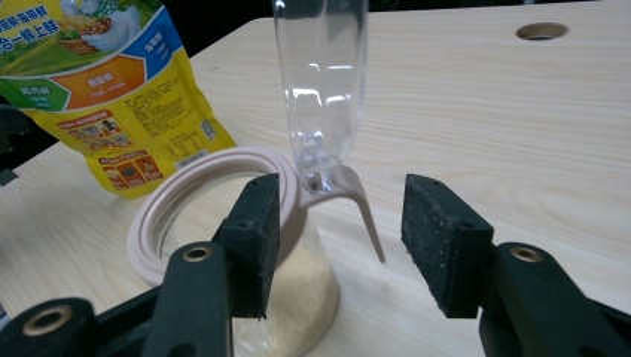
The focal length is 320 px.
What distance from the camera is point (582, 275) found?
17.2cm

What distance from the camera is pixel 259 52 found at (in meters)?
0.543

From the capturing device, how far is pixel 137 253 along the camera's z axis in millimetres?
133

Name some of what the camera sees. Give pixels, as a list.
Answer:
- clear jar [216,201]

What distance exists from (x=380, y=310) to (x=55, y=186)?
40.6 cm

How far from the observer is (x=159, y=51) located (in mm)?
256

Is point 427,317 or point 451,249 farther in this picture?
point 427,317

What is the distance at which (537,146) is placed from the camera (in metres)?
0.245

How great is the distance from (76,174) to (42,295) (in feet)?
0.596

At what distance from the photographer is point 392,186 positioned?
0.827ft

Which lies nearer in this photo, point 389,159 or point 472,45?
point 389,159

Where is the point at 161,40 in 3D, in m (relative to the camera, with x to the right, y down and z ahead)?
(-0.122, -0.109, 0.255)

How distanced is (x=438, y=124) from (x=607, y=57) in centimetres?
17.7

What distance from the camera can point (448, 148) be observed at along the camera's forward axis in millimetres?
267

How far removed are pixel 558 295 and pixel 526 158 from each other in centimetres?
21.9

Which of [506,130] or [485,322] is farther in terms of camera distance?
[506,130]

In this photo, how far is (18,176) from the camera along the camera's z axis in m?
0.430

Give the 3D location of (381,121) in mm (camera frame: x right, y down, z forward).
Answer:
(66, -56, 318)
